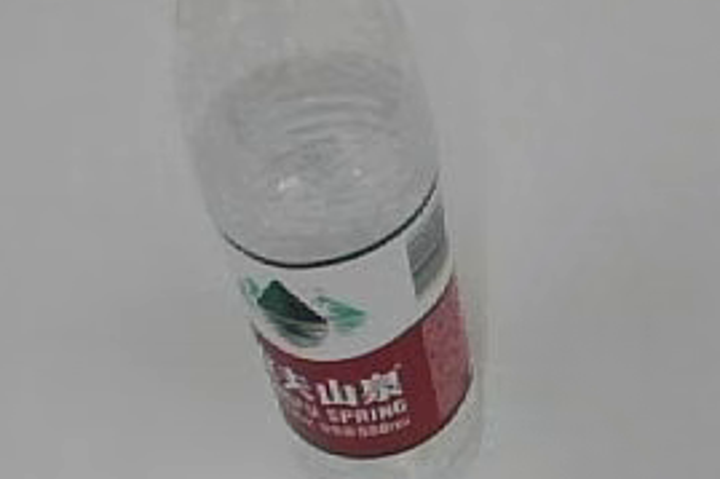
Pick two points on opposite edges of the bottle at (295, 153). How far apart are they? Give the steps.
Physical size ≈ 5.5 cm
Edge pixels: (198, 182), (427, 114)
Size in the image = √((427 − 198)² + (182 − 114)²) = 239 px
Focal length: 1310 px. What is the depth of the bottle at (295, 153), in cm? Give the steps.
Distance = focal length × physical size / size in the image = 1310 × 5.5 / 239 = 30.1 cm
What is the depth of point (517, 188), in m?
0.47
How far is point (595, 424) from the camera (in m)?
0.41
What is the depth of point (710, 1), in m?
0.51
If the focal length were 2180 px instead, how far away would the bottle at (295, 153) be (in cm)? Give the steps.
Distance = focal length × physical size / size in the image = 2180 × 5.5 / 239 = 50.2 cm
